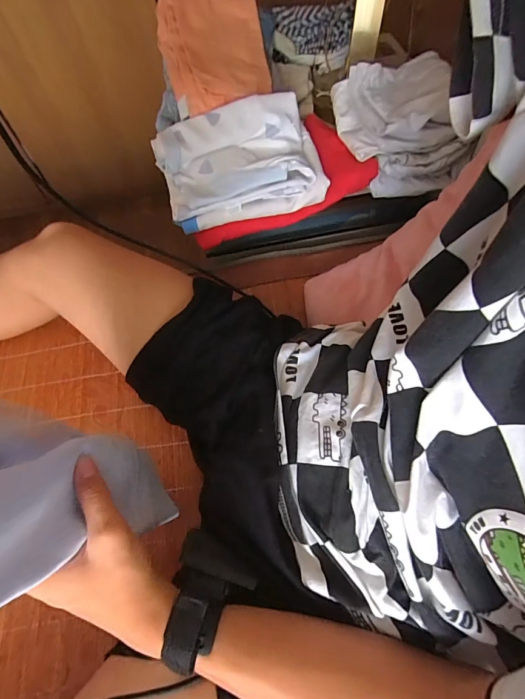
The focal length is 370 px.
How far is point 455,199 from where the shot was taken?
47.2 cm

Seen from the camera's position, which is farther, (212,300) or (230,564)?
(212,300)

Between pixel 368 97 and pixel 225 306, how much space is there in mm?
453

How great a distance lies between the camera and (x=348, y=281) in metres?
0.525

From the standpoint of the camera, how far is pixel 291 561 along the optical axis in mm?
298

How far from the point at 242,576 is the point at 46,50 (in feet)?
5.083

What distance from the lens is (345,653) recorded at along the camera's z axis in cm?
26.8

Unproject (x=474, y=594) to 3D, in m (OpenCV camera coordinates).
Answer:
(0.156, 0.180, 0.270)

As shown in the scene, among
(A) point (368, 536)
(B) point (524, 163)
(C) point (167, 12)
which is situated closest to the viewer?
(B) point (524, 163)

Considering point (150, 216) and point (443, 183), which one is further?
point (150, 216)

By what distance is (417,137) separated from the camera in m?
0.558

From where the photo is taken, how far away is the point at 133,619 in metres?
0.262

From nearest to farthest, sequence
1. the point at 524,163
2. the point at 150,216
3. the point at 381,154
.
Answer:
the point at 524,163
the point at 381,154
the point at 150,216

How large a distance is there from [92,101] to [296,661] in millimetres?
1685

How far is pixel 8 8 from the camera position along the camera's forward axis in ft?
3.361

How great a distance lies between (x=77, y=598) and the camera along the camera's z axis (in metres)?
0.267

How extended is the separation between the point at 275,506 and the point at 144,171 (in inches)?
66.25

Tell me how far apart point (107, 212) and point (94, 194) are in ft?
0.306

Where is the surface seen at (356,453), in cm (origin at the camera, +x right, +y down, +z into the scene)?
(7.8, 8.6, 30.6)

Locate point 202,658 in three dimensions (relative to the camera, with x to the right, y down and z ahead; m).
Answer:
(-0.042, 0.218, 0.260)

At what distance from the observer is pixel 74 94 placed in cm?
130.3

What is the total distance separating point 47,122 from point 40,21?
330mm

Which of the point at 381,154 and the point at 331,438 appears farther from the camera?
the point at 381,154
